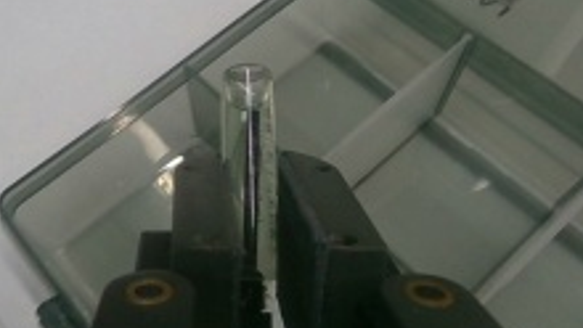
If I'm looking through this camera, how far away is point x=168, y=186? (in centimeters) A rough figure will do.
approximately 19 cm

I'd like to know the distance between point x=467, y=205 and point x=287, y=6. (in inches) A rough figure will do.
approximately 3 in

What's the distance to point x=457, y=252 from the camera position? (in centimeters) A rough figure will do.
approximately 18 cm

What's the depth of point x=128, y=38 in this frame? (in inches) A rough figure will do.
approximately 8 in

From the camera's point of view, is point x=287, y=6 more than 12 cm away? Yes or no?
yes

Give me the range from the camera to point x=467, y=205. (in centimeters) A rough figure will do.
approximately 19 cm

